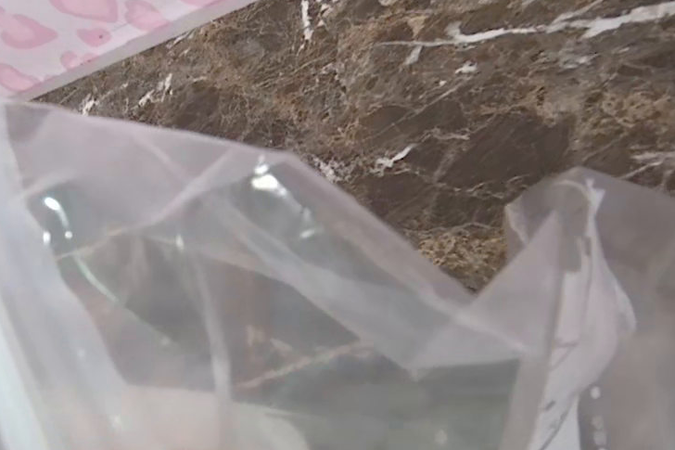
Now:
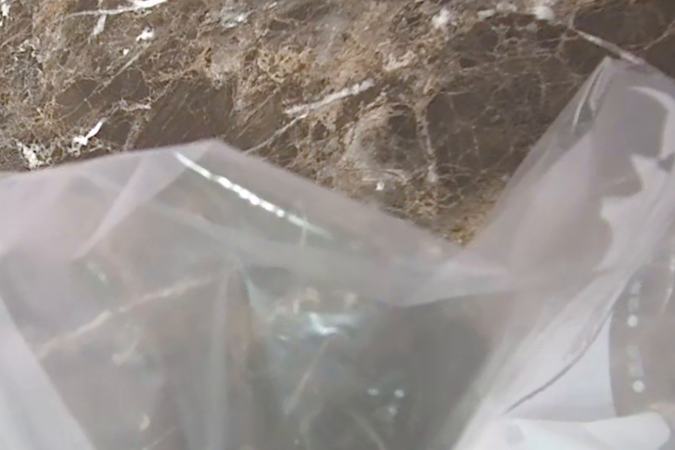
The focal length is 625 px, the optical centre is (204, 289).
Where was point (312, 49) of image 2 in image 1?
[671, 98]
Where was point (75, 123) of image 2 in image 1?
[380, 146]
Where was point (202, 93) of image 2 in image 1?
[531, 130]
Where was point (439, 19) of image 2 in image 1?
out of view
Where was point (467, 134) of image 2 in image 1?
out of view
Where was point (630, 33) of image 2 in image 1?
out of view
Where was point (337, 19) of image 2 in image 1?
out of view
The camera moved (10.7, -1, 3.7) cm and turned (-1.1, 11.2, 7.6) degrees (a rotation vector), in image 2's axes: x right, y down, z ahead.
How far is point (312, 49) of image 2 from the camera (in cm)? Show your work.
Match in image 1: (671, 98)
Lens distortion: small, but non-square pixels can throw off triangulation
Depth ≈ 33.3 cm
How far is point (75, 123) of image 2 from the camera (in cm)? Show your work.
Match in image 1: (380, 146)
Lens distortion: small, but non-square pixels can throw off triangulation
Depth ≈ 40.9 cm
